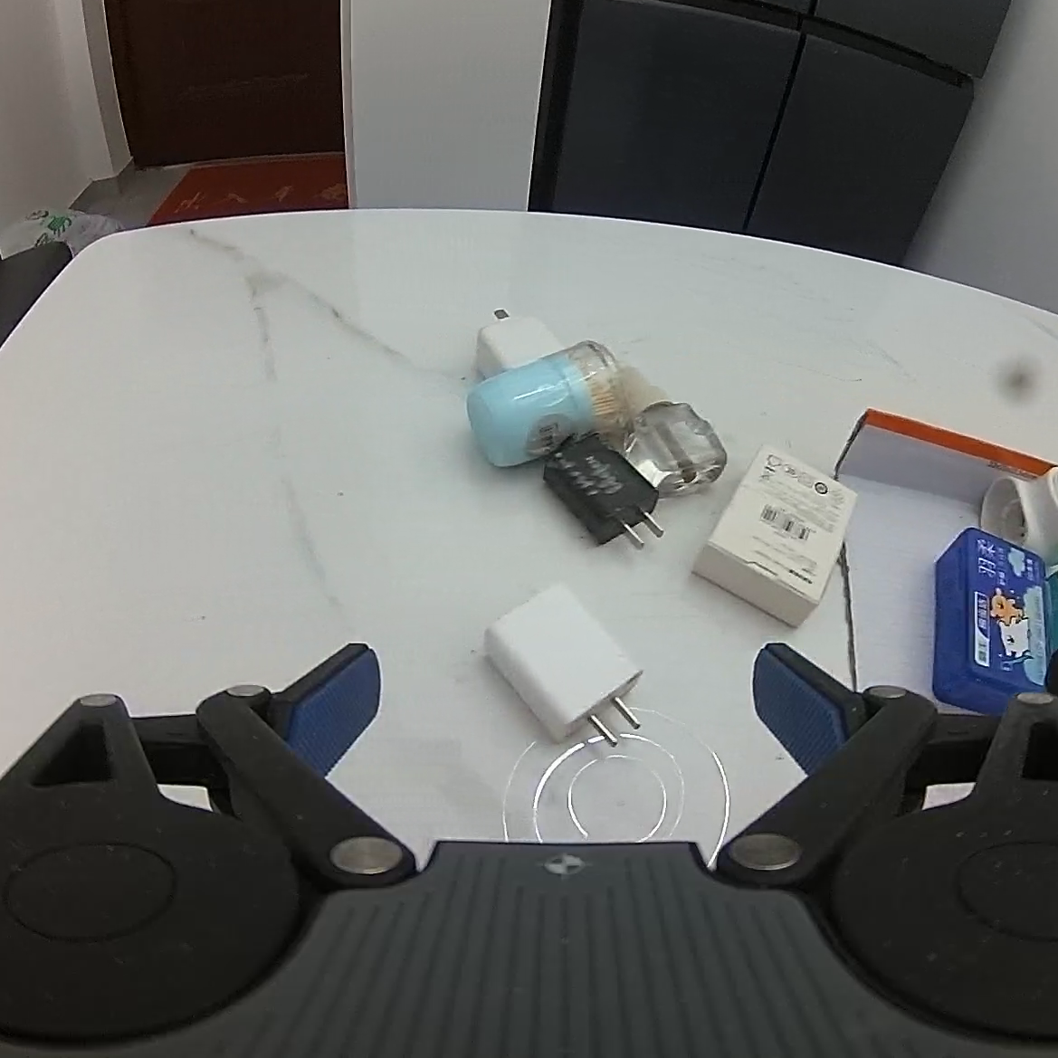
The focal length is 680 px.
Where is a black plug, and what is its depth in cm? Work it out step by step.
Pixel: (589, 475)
Edge pixels: (564, 444), (635, 526)
Size in the image = √((635 − 564)² + (526 − 444)²) = 108 px
Actual size ≈ 5.0 cm
Distance from the camera = focal length × actual size ÷ size in the image = 680 × 5.0 ÷ 108 = 31.5 cm
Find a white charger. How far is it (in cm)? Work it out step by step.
Pixel: (549, 647)
Edge pixels: (527, 705), (612, 639)
Size in the image = √((612 − 527)² + (705 − 639)²) = 108 px
Actual size ≈ 4.1 cm
Distance from the camera = focal length × actual size ÷ size in the image = 680 × 4.1 ÷ 108 = 25.8 cm
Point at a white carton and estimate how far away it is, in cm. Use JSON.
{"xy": [776, 540], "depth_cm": 29.7}
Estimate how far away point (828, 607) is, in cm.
30.9
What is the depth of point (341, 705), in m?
0.116
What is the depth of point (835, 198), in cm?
122.9
